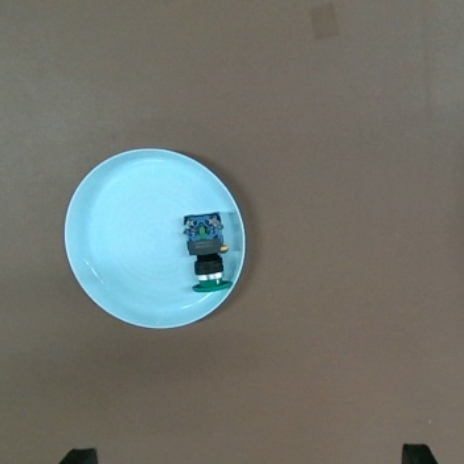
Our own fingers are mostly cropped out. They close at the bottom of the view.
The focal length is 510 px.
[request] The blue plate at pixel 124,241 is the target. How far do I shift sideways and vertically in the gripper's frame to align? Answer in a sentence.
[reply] The sideways and vertical offset from the gripper's axis to the blue plate at pixel 124,241 is 15.8 centimetres left and 5.0 centimetres up.
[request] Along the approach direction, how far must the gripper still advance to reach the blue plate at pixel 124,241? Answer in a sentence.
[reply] The fingertips would draw level with the blue plate at pixel 124,241 after a forward move of 37.7 centimetres.
